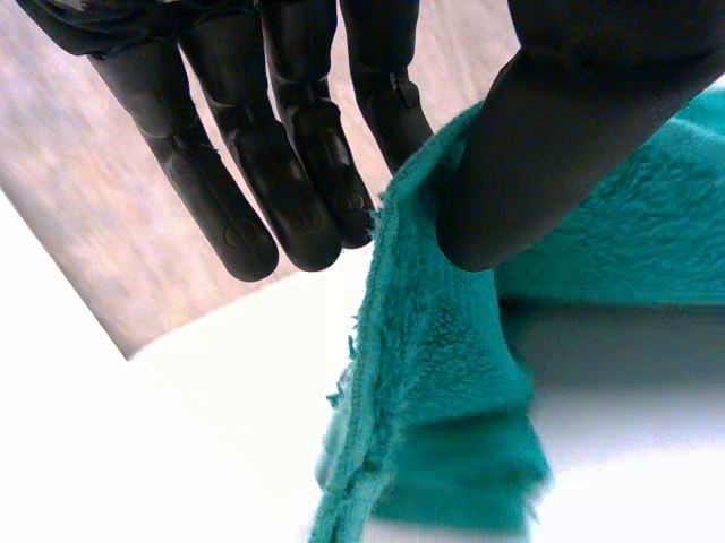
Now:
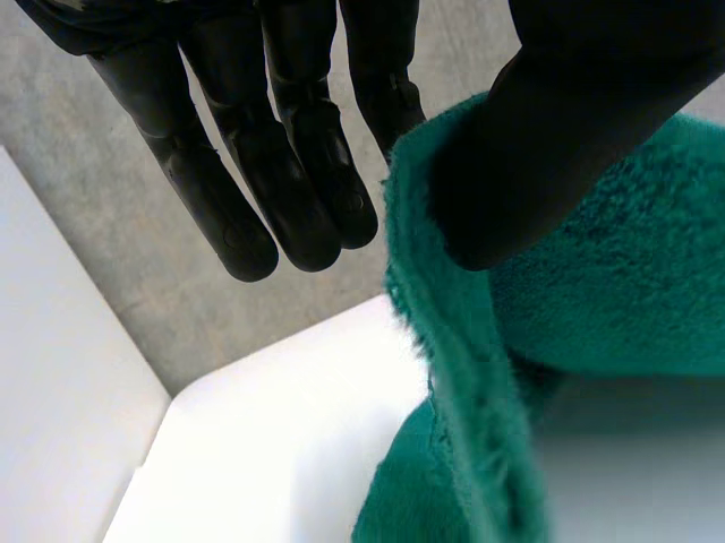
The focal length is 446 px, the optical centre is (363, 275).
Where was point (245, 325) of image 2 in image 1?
[205, 282]
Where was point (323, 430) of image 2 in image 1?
[278, 380]
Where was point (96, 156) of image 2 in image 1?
[28, 90]
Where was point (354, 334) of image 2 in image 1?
[320, 287]
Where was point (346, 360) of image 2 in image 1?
[309, 311]
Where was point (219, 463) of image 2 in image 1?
[165, 421]
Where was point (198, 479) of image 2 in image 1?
[141, 438]
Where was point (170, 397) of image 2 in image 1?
[125, 361]
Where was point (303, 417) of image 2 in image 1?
[258, 370]
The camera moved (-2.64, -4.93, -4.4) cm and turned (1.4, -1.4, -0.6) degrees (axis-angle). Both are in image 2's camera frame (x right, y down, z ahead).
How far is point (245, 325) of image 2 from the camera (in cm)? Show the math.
Match in image 1: (205, 282)
Lens distortion: small
Corrected for the turn = (205, 282) rotated by (-1.4, 1.4, 0.6) degrees = (217, 291)
Disparity in y = 291 − 325 = -34 px
Pixels from centre = 291 − 275 = 16 px
Depth = (focal length × move down − pixels from centre × move ahead) ÷ disparity = (446 × (-4.93) − 16 × (-4.4)) ÷ (-34) = (-2198.78 − (-70.4)) ÷ (-34) = -2128.38 ÷ (-34) = 62.6 cm
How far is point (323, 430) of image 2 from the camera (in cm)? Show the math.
Match in image 1: (278, 380)
Lens distortion: small
Corrected for the turn = (278, 380) rotated by (-1.4, 1.4, 0.6) degrees = (288, 390)
Disparity in y = 390 − 430 = -40 px
Pixels from centre = 390 − 275 = 115 px
Depth = (focal length × move down − pixels from centre × move ahead) ÷ disparity = (446 × (-4.93) − 115 × (-4.4)) ÷ (-40) = (-2198.78 − (-506)) ÷ (-40) = -1692.78 ÷ (-40) = 42.3 cm
